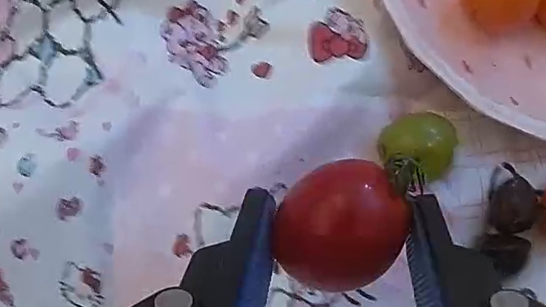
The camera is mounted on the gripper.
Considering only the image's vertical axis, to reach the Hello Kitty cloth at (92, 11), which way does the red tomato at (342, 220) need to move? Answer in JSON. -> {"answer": "up"}
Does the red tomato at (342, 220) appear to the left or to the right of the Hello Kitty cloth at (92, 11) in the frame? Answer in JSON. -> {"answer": "right"}
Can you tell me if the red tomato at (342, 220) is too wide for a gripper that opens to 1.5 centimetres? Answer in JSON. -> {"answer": true}
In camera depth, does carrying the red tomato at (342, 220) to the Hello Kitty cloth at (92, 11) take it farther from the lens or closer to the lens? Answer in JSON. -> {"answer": "farther"}
